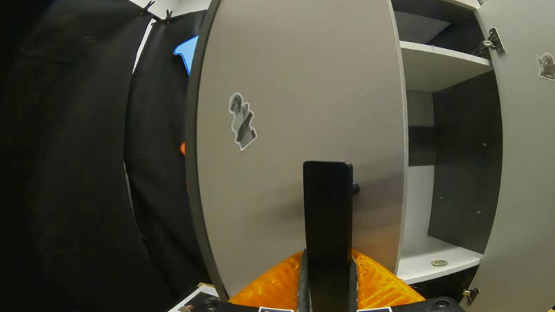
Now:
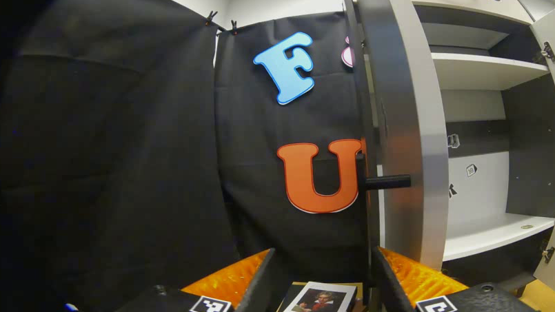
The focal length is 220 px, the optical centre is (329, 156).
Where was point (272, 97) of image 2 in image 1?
[184, 89]
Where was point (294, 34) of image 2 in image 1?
hidden
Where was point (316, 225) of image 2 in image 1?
hidden
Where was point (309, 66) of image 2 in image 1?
hidden
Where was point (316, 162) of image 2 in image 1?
hidden
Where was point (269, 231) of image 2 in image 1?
[172, 228]
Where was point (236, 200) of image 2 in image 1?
[143, 195]
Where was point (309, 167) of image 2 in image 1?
hidden
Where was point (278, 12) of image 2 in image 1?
hidden
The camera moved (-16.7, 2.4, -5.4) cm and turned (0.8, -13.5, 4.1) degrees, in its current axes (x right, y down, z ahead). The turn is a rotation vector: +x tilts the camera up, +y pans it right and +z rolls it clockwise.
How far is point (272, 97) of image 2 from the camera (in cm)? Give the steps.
Same point in image 1: (184, 89)
Lens distortion: too large to triangulate
Depth ≈ 79.6 cm
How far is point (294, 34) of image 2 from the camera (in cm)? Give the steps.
Same point in image 1: hidden, so can't triangulate
Depth ≈ 78.3 cm
